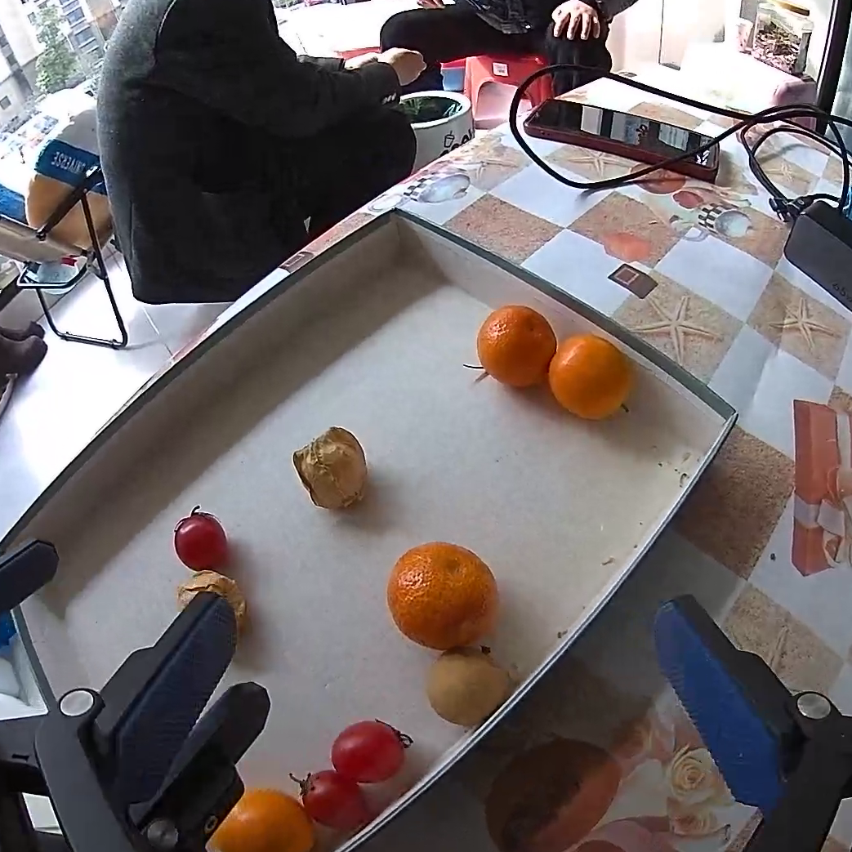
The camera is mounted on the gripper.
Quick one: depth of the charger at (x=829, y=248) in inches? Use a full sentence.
The picture puts the charger at (x=829, y=248) at a depth of 8.7 inches.
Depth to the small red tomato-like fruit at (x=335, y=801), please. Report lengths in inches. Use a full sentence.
The z-distance from the camera to the small red tomato-like fruit at (x=335, y=801) is 5.4 inches.
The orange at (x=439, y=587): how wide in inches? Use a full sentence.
The real-world width of the orange at (x=439, y=587) is close to 1.4 inches.
